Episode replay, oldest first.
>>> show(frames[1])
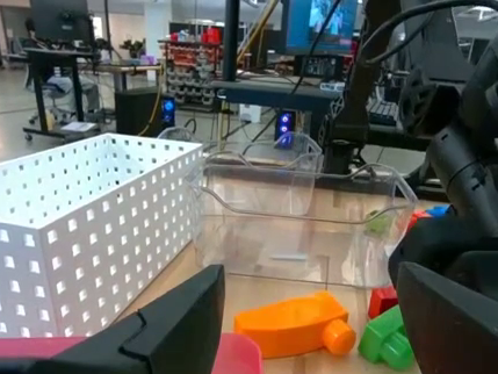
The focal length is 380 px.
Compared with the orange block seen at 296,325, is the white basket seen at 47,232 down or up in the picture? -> Up
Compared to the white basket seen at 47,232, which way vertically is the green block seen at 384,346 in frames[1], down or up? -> Down
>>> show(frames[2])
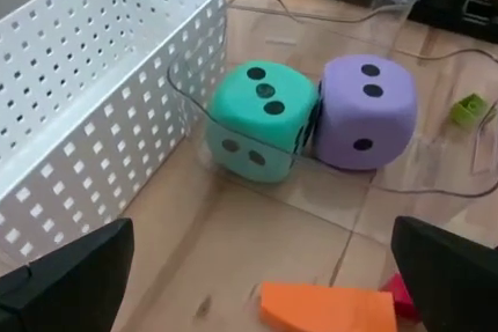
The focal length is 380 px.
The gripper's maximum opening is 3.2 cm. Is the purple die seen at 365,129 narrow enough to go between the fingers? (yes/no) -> No
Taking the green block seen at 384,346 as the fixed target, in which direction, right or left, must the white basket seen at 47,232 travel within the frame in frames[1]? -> Right
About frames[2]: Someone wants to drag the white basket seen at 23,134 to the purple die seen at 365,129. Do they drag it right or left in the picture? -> Right
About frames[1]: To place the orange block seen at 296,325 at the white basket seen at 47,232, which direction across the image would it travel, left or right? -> Left
